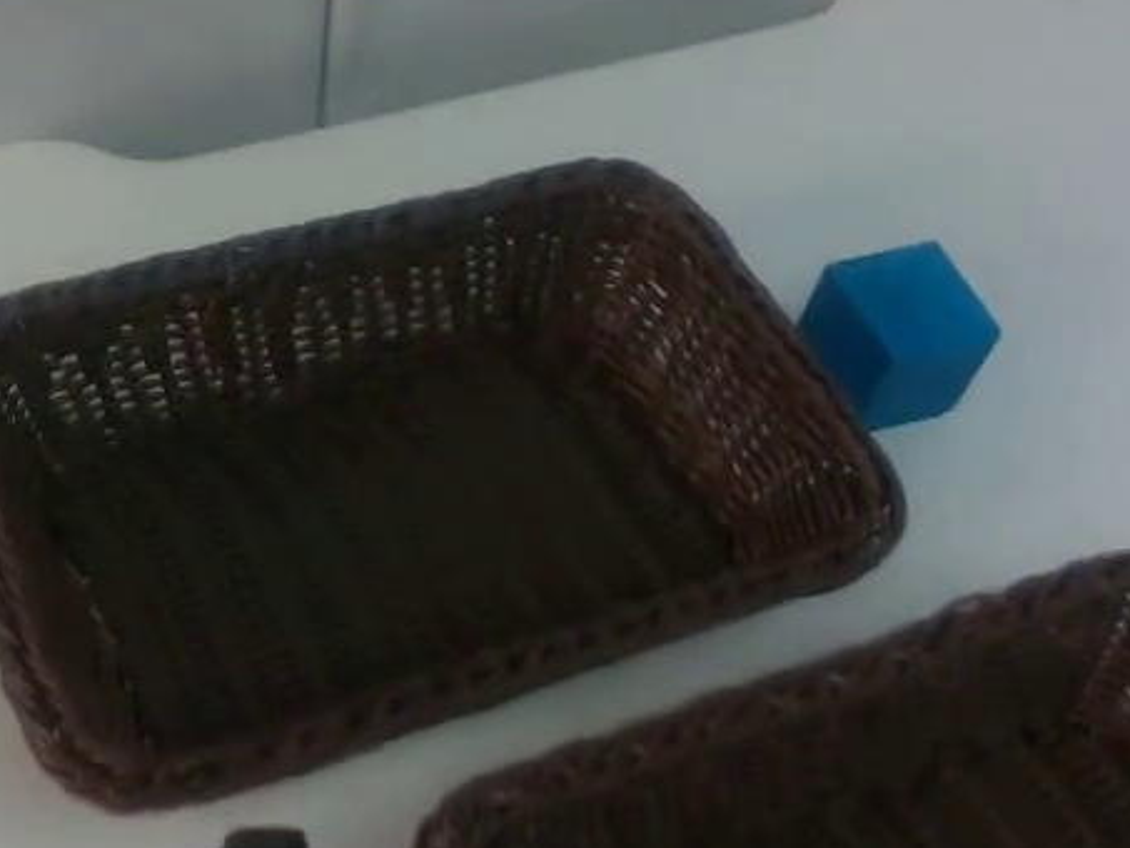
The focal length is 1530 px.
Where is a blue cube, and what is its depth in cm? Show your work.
Position in the image: (896, 330)
Opposite edges: (849, 257), (952, 405)
Span in pixels = sqrt((952 - 849)^2 + (405 - 257)^2) = 180 px
True span ≈ 7.2 cm
Depth = focal length * true span / span in pixels = 1530 * 7.2 / 180 = 61.2 cm
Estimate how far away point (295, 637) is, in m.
0.51
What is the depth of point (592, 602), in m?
0.53
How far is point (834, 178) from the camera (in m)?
0.69
